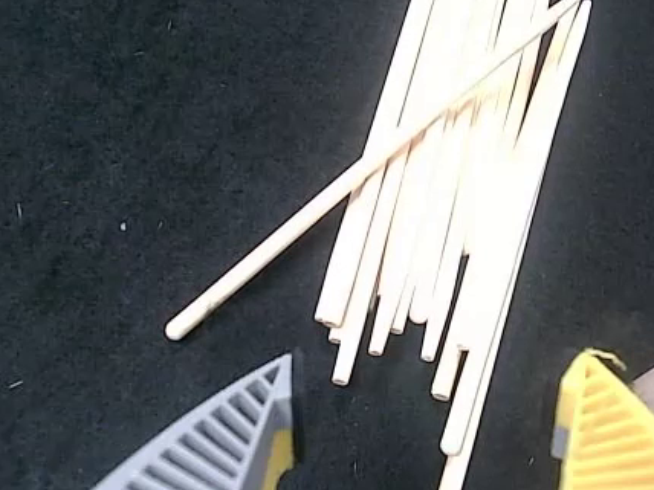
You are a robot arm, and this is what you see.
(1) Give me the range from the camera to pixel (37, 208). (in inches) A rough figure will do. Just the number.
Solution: 8
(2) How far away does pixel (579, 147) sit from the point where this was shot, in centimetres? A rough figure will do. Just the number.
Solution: 25
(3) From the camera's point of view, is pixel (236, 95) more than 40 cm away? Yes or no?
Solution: No.
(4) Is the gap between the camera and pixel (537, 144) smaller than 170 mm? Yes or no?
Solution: No.
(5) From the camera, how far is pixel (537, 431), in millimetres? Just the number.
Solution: 197
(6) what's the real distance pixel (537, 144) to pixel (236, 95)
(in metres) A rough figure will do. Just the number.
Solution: 0.11
